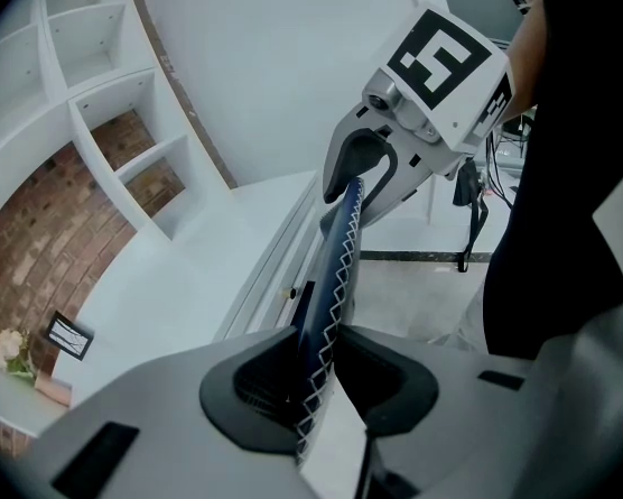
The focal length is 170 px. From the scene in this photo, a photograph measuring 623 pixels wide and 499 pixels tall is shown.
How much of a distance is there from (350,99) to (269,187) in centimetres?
43.8

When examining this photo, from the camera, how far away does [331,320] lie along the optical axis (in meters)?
0.10

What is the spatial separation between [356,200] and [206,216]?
464 mm

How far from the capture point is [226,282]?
23.7 centimetres

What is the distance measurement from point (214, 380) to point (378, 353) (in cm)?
6.7

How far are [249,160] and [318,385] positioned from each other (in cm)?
96.2

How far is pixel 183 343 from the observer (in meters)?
0.18

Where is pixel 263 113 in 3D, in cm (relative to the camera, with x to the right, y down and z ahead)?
(-20.5, -57.8, 59.0)

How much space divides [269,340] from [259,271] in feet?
0.59

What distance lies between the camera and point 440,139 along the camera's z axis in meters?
0.08

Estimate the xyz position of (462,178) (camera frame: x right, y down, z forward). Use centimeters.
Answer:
(63.8, -29.6, 53.9)

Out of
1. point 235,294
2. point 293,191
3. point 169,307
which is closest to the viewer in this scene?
point 235,294

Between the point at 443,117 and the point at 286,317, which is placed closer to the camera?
the point at 443,117

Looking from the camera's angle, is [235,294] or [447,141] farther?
[235,294]

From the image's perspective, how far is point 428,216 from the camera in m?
0.71

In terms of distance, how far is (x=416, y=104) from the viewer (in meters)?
0.08

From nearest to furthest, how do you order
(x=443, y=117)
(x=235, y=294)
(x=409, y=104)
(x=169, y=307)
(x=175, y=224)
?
(x=443, y=117) → (x=409, y=104) → (x=235, y=294) → (x=169, y=307) → (x=175, y=224)

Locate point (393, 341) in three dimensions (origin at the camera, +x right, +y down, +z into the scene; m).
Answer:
(0.041, 0.046, 0.074)

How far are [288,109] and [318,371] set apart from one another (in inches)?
31.10

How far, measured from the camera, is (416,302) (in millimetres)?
796

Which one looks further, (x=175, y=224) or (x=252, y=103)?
(x=252, y=103)

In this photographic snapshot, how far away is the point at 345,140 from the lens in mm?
145

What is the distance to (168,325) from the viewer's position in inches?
8.39
